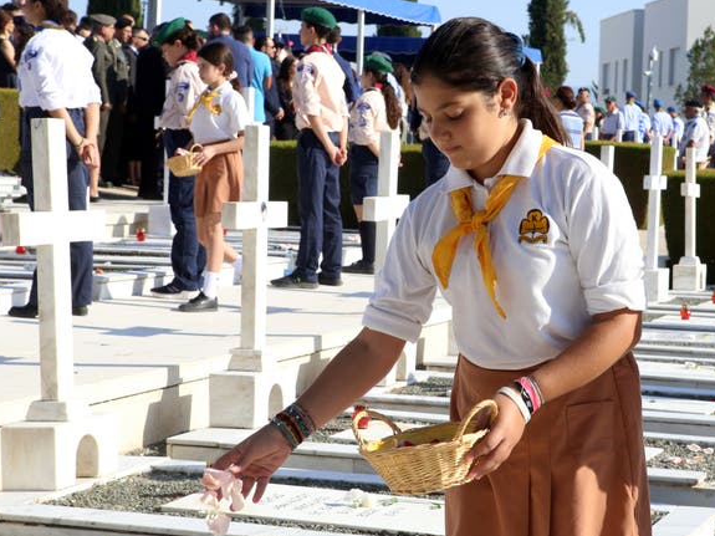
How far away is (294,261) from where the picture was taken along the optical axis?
12553mm

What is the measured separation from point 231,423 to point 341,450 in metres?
0.65

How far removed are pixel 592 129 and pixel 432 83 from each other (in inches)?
1156

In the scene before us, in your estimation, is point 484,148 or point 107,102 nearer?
point 484,148

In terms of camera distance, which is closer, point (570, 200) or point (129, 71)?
point (570, 200)

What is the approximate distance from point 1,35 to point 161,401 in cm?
1174

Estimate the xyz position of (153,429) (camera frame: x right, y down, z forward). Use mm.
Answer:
(-906, 718, 6750)

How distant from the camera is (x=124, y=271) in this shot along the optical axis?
11.2 m

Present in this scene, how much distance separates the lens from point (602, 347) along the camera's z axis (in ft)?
9.37

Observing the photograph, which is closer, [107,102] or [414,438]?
[414,438]

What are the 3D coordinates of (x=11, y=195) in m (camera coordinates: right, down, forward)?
(-3.83, -0.80, 16.83)

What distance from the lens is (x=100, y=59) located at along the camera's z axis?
1701cm

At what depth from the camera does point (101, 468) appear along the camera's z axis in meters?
5.89

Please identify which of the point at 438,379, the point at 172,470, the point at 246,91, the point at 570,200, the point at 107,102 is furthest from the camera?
the point at 107,102

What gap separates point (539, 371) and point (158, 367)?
4.26m

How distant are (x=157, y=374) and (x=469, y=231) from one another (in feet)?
13.0

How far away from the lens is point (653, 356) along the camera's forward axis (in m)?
10.0

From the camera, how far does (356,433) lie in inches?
112

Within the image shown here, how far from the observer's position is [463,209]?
302 centimetres

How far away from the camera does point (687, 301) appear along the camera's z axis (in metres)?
13.9

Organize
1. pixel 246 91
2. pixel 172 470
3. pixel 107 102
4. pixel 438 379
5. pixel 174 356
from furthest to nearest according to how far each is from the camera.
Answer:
1. pixel 107 102
2. pixel 246 91
3. pixel 438 379
4. pixel 174 356
5. pixel 172 470

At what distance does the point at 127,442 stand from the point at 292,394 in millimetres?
1176

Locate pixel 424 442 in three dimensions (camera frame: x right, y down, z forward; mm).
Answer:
(129, 334, 2914)
